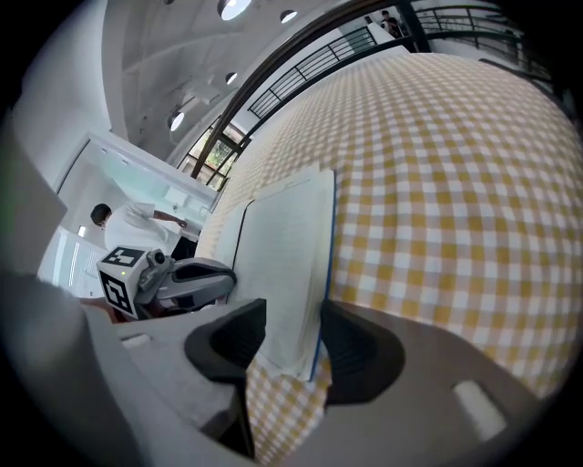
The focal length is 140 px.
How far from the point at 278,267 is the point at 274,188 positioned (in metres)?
0.135

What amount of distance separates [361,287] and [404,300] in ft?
0.102

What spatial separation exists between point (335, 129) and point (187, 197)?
74.55 inches

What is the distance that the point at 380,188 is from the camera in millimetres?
106

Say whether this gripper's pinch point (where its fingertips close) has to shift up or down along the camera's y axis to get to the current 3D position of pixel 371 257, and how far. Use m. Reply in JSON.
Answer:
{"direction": "up", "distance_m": 0.035}

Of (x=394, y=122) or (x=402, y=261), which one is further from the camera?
(x=394, y=122)

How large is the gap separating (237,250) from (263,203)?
0.093 m

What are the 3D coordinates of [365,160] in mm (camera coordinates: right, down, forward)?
(77, -77, 125)

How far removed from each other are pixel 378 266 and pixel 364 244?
2.0 centimetres

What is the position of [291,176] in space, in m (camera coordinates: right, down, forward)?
(-0.003, -0.089, 0.206)

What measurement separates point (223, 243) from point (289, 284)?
0.721 feet

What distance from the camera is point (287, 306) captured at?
0.402ft

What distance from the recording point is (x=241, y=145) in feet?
3.306

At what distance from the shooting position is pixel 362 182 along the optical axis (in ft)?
0.394

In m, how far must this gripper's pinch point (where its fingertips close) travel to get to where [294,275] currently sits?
0.029

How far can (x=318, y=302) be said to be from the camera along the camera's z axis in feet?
0.346

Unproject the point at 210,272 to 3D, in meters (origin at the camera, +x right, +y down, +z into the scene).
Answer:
(-0.129, 0.061, 0.192)

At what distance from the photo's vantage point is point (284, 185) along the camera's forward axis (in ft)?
0.674

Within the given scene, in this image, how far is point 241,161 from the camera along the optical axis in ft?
1.698

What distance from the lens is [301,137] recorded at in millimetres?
241

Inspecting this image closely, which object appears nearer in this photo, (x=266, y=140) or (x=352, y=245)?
(x=352, y=245)

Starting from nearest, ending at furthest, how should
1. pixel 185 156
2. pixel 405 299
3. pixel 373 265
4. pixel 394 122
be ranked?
pixel 405 299, pixel 373 265, pixel 394 122, pixel 185 156

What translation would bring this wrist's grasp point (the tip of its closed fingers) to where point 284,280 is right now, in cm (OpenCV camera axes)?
(-0.2, -0.4, 3.0)

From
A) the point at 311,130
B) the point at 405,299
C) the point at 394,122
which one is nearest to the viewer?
the point at 405,299

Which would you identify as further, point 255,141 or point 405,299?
point 255,141

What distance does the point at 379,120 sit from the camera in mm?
128

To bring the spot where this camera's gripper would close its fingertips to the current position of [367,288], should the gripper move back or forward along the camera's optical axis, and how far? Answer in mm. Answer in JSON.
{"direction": "back", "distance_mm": 19}
